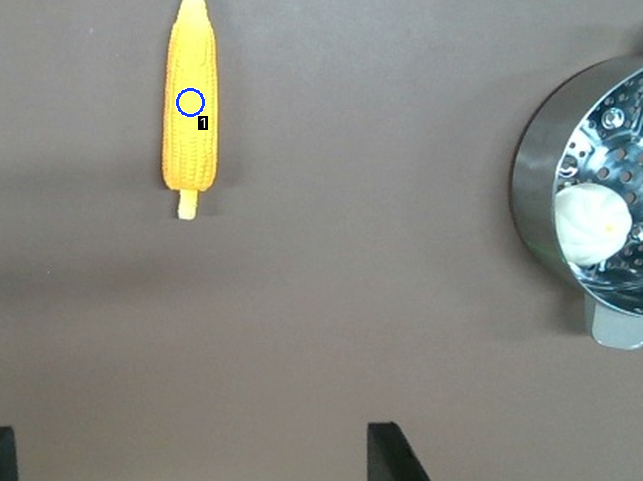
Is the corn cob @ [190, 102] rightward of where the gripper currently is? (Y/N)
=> N
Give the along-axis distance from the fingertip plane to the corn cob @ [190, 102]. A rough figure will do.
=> approximately 15 inches
